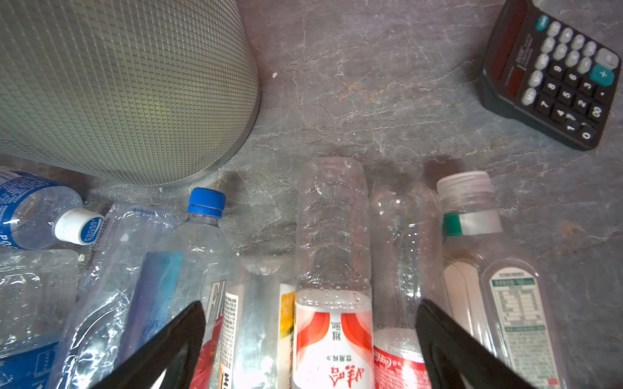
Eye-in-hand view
Should the gripper move right or left so that it ends up closer to the red-and-white labelled bottle @ [331, 336]?
Answer: Right
Relative to the gripper, is the red-labelled bottle @ [401, 367] on the left side?
Answer: Nope
After a forward step of 0.01 m, would the gripper's fingertips sit short of the red-labelled bottle @ [401, 367]?
Answer: Yep
